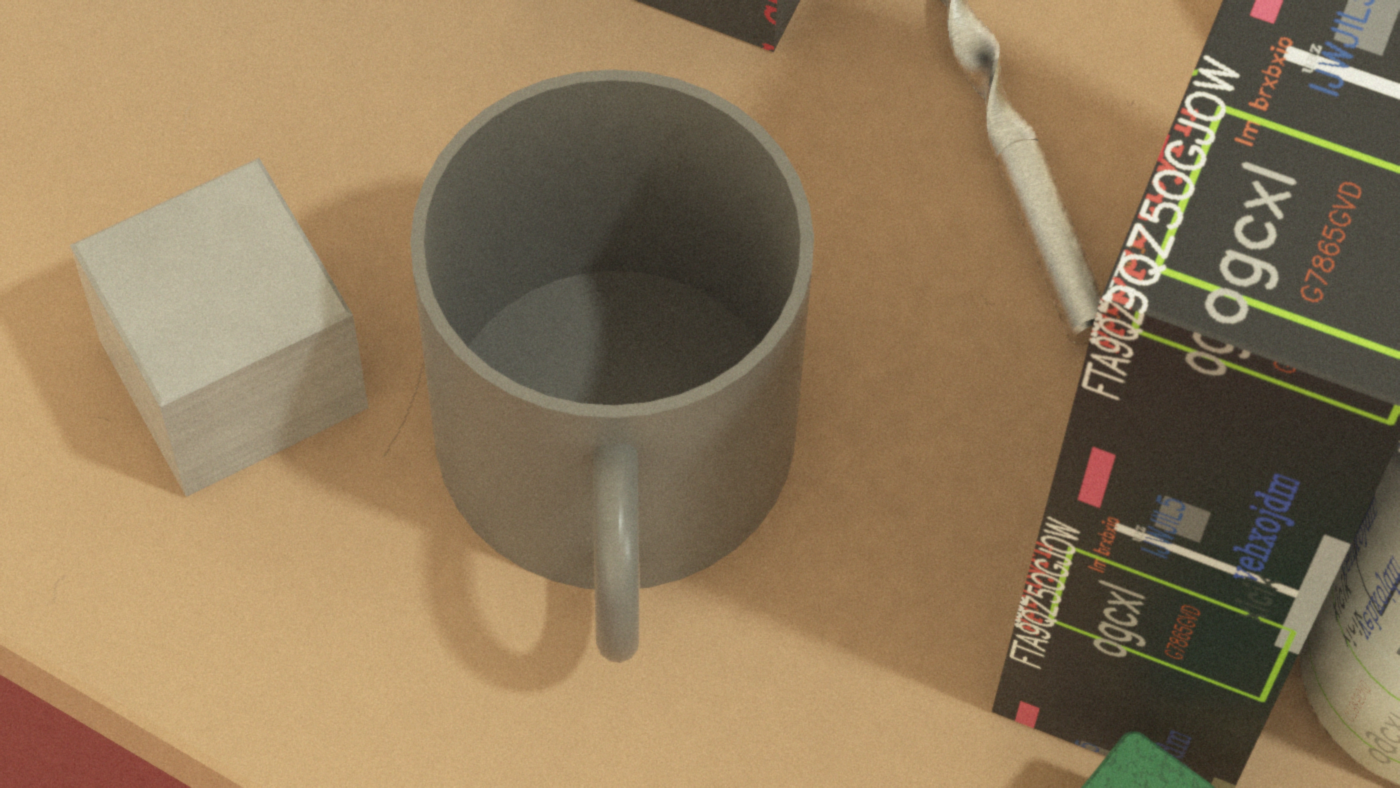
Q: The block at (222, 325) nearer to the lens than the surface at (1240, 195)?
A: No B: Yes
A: A
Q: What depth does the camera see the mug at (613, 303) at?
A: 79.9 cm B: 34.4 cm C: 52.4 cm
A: A
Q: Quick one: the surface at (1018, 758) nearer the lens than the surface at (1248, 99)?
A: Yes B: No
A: B
